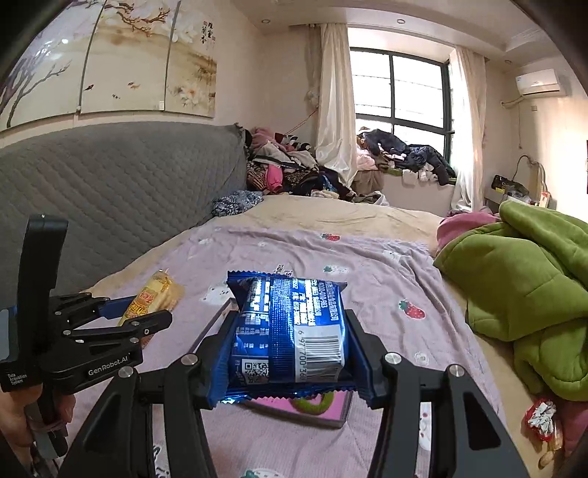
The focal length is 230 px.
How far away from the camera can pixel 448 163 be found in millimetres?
2283

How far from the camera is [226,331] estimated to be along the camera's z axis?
0.308 ft

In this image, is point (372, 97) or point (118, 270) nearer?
point (118, 270)

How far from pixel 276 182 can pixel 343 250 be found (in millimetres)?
1143

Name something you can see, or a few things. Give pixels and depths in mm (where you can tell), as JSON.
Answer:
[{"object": "small red-and-white wrapper", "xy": [540, 419]}, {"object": "blue snack bag", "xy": [290, 331], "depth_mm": 98}]

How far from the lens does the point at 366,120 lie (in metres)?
2.719

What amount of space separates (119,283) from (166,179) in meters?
0.582

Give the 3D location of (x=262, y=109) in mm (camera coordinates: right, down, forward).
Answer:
(-372, -1828, 2351)

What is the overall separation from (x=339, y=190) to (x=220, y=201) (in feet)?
4.099

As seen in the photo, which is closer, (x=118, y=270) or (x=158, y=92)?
(x=118, y=270)

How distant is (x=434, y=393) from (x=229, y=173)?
5.237 ft

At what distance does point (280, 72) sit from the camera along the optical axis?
2.116m

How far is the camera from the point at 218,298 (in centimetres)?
55.9

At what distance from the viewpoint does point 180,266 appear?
2.264ft

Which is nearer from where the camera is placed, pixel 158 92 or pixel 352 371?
pixel 352 371

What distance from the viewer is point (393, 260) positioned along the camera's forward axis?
70.7 centimetres

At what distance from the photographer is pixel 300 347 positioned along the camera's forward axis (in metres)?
0.093

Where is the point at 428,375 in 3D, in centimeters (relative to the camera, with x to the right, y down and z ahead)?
(5.3, 4.6, 6.7)
